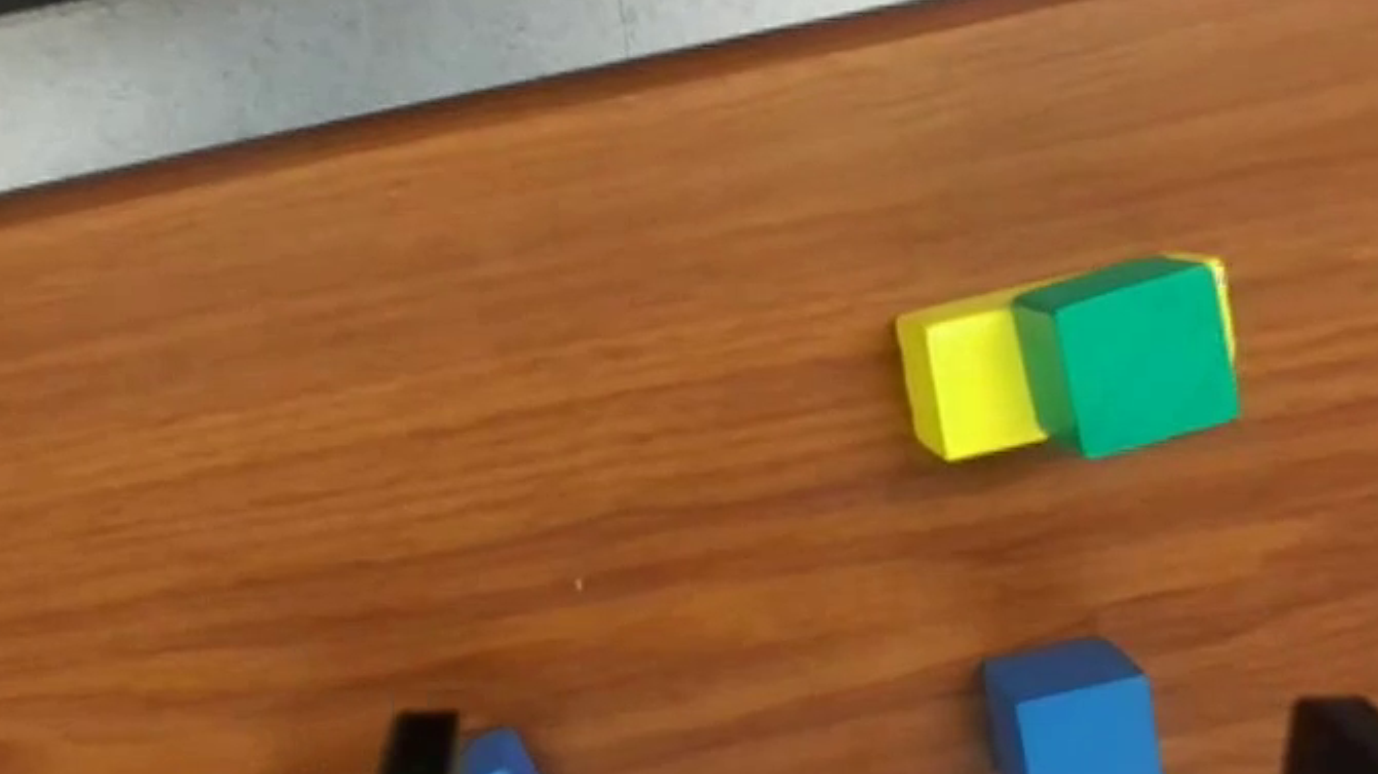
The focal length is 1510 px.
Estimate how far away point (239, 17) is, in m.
1.005
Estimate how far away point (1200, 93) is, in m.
0.319
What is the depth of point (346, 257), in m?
0.324
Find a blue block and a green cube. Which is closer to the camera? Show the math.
Blue block: at (1077, 748), depth ≈ 32.8 cm
Green cube: at (1122, 327), depth ≈ 27.7 cm
Depths: 27.7 < 32.8
Closer to the camera: green cube
